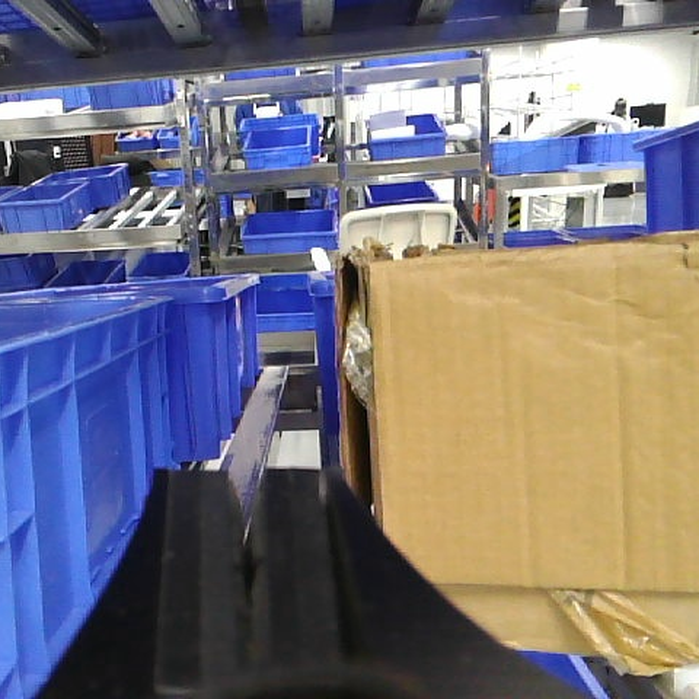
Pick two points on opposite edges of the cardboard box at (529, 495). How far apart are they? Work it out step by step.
True span ≈ 18.9 cm
Endpoints: (523, 251), (534, 647)
Span in pixels = sqrt((534 - 523)^2 + (647 - 251)^2) = 396 px
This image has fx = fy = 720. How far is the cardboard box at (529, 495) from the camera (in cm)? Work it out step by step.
Distance = focal length * true span / span in pixels = 720 * 18.9 / 396 = 34.4 cm
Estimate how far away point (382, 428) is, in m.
0.346
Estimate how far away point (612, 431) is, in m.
0.324
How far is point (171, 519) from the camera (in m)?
0.100
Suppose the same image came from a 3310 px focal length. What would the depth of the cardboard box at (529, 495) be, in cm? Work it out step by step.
Distance = focal length * true span / span in pixels = 3310 * 18.9 / 396 = 158.0 cm
